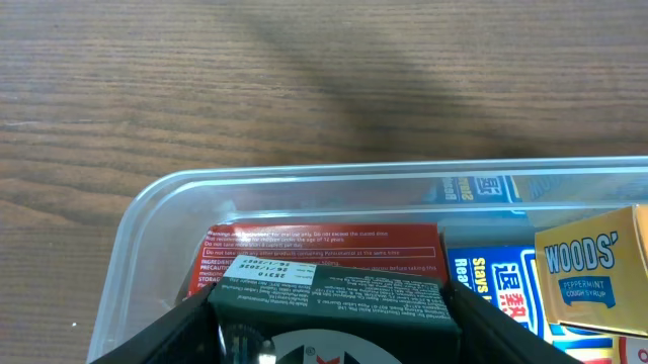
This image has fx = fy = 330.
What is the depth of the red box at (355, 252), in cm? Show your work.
True span ≈ 8.3 cm
Edge pixels: (197, 260), (442, 248)
Span in pixels = √((442 − 197)² + (260 − 248)²) = 245 px
Depth = focal length × true span ÷ span in pixels = 330 × 8.3 ÷ 245 = 11.2 cm
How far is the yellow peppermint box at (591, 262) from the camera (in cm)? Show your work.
True span ≈ 4.1 cm
Edge pixels: (591, 217), (591, 329)
Span in pixels = 329 − 217 = 112 px
Depth = focal length × true span ÷ span in pixels = 330 × 4.1 ÷ 112 = 12.1 cm
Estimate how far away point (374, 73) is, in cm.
22.8
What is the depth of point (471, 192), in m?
0.111
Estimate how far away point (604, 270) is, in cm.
11.4
